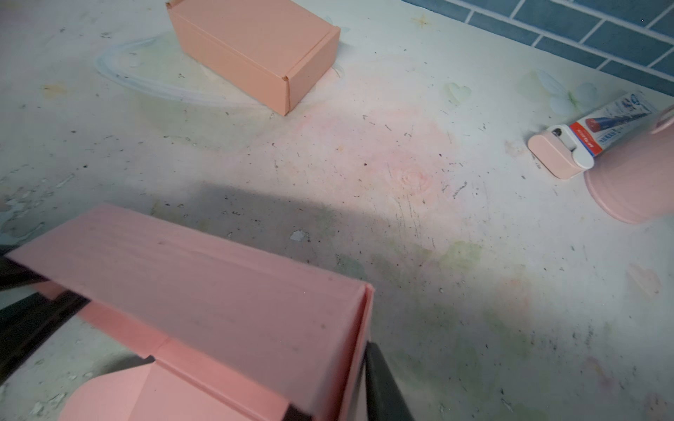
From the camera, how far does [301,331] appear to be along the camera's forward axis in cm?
7.5

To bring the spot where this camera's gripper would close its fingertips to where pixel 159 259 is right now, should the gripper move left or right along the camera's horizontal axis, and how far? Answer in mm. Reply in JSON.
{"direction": "left", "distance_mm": 73}

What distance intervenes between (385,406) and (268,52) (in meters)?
0.293

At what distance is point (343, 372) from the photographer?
0.248 ft

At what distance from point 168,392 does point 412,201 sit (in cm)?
25.8

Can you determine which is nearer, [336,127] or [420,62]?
[336,127]

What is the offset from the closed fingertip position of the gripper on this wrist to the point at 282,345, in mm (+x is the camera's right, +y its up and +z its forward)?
(-17, 15, -23)

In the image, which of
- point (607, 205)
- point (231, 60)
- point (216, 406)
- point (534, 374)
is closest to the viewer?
point (216, 406)

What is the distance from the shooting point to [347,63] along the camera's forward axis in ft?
1.048

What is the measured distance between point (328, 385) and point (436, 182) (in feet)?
0.820

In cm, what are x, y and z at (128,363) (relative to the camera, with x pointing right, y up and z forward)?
(-16.0, -9.9, 17.6)

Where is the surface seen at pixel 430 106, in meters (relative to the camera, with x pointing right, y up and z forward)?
(0.116, 0.142, 0.315)

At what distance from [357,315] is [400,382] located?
155 millimetres

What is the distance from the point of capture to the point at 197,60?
0.917ft

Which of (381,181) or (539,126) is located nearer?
(381,181)

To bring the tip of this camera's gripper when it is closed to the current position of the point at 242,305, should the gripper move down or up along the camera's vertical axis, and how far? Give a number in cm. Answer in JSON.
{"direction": "up", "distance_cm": 2.3}

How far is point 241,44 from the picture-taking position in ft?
0.805

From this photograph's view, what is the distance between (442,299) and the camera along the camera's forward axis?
228 millimetres

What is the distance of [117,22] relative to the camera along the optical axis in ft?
0.938

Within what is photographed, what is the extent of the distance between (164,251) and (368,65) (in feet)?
1.072

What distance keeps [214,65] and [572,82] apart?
1.724 ft

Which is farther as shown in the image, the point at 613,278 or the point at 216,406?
the point at 613,278

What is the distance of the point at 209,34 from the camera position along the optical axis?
0.245m

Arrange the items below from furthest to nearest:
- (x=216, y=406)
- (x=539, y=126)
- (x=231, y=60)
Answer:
(x=539, y=126) > (x=231, y=60) > (x=216, y=406)

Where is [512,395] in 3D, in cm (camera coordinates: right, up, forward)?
(14.9, -14.4, 20.8)

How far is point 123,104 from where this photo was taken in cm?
25.0

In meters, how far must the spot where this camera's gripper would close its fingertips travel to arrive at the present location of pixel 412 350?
0.142
